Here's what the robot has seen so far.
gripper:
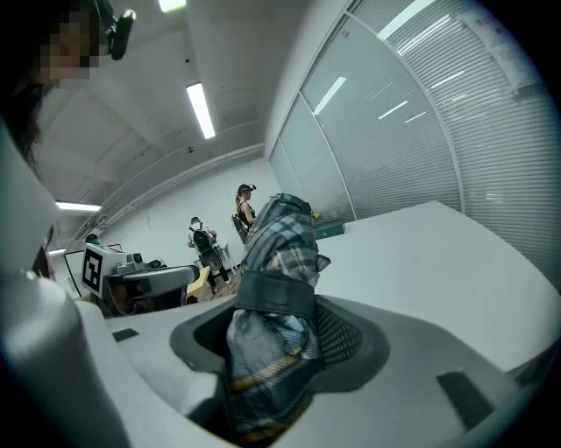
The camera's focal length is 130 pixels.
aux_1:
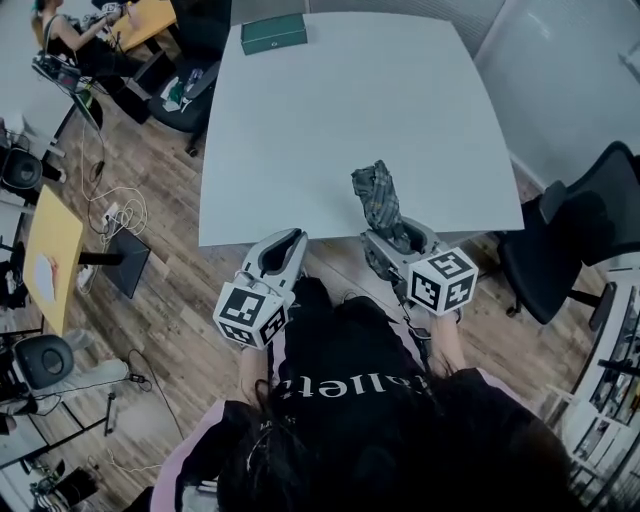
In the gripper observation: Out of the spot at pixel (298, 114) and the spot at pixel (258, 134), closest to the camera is the spot at pixel (298, 114).
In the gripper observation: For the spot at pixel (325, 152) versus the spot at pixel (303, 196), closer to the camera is the spot at pixel (325, 152).
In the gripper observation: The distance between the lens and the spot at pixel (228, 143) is 3.1 meters.
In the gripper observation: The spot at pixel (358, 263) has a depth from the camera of 0.4 meters.
